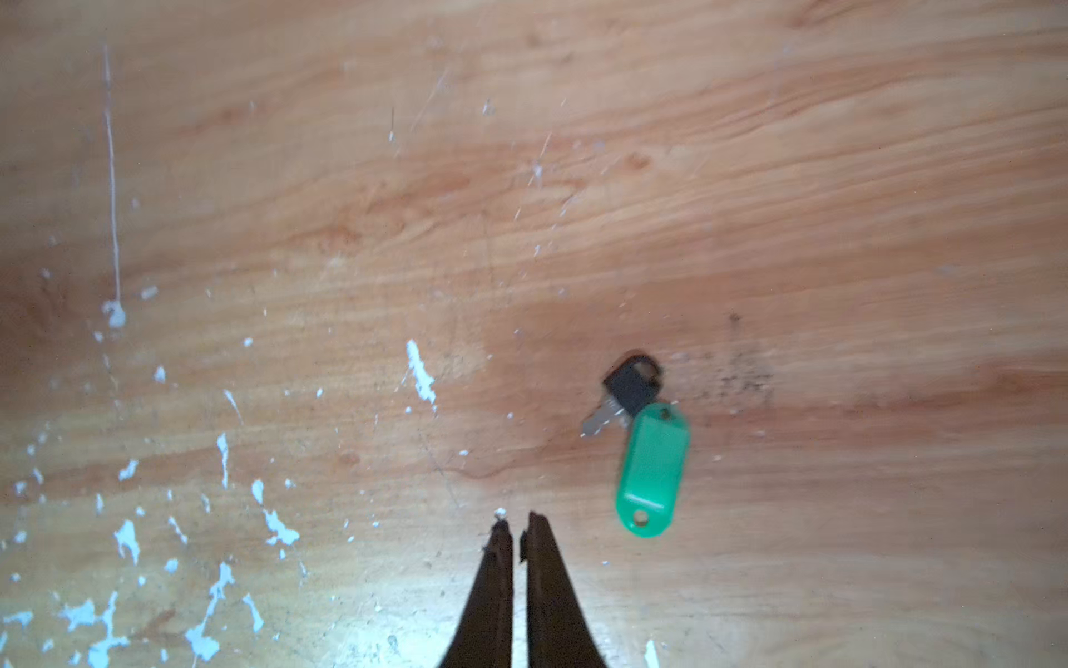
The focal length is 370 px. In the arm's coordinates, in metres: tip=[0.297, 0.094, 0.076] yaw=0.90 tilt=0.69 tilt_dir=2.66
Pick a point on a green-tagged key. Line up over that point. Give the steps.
Green-tagged key: pixel (658, 446)
Where the gripper would land: (548, 489)
Error right in the picture ≈ 0.044 m
Error up in the picture ≈ 0.017 m
Picture right, in the arm's axes = (cos(yaw), sin(yaw)) = (cos(0.90), sin(0.90)) = (0.622, 0.783)
Picture up, in the arm's axes = (-sin(yaw), cos(yaw)) = (-0.783, 0.622)
Move = error right · picture right + error up · picture up = 0.044 · (0.622, 0.783) + 0.017 · (-0.783, 0.622) = (0.014, 0.045) m
Goal = tip + move = (0.297, 0.094) + (0.014, 0.045) = (0.311, 0.139) m
Length of the move = √(0.014² + 0.045²) = 0.047 m
Lined up before moving (within 0.02 m)? 0.047 ≥ 0.02, so no
